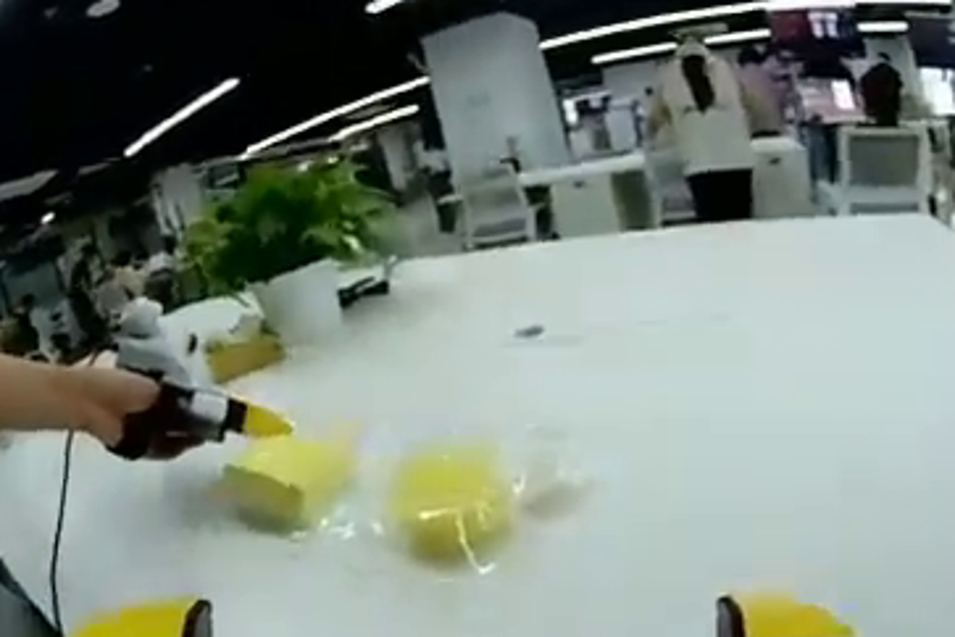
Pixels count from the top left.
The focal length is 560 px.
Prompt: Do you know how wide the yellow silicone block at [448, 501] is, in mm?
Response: 81 mm or so.

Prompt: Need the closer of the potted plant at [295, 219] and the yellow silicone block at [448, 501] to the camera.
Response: Should be the yellow silicone block.

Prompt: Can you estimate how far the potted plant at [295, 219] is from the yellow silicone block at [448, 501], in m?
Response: Estimated: 0.669 m.

